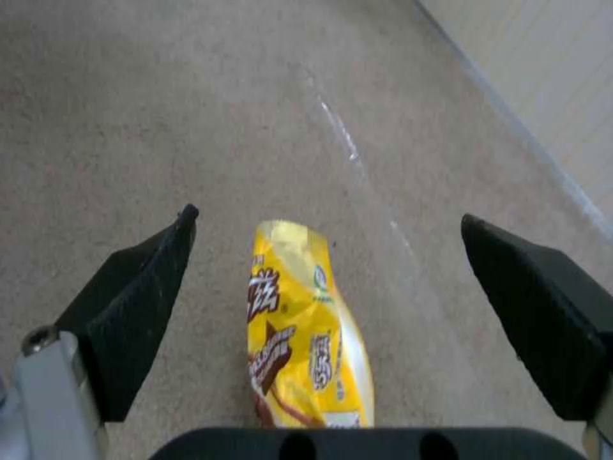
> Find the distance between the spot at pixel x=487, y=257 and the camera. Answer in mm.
107 mm.
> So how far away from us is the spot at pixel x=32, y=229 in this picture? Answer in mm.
177 mm.
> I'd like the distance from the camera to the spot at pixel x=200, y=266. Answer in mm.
208 mm.
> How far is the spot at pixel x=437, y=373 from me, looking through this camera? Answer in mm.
238 mm.
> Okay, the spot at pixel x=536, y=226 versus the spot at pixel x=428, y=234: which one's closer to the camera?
The spot at pixel x=428, y=234.
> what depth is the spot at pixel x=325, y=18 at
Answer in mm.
464 mm.
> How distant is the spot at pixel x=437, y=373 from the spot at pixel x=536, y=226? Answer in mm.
281 mm.
